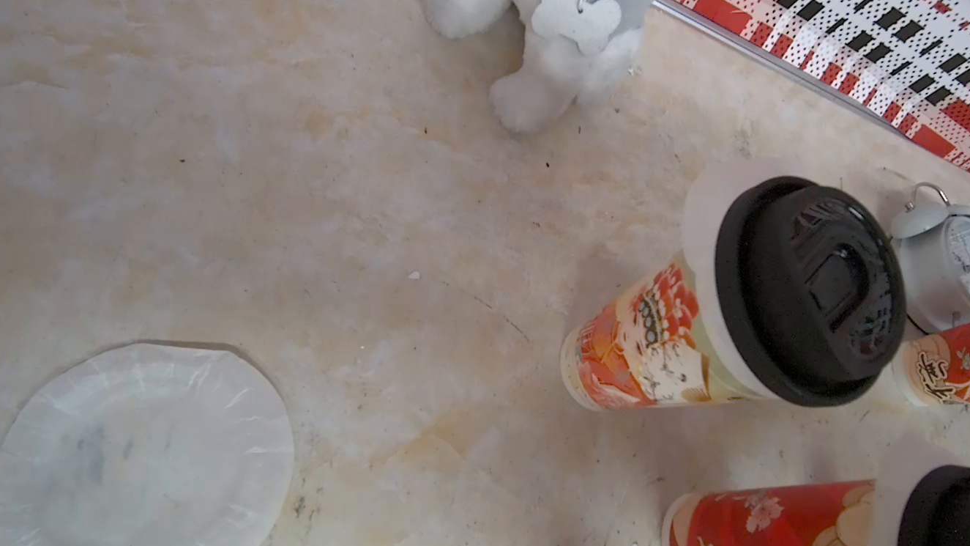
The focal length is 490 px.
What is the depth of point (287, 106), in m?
0.315
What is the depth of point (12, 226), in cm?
24.3
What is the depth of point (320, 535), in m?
0.260
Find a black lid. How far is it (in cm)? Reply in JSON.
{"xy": [811, 299], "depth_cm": 17.2}
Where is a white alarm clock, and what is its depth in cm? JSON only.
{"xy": [953, 268], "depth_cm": 48.4}
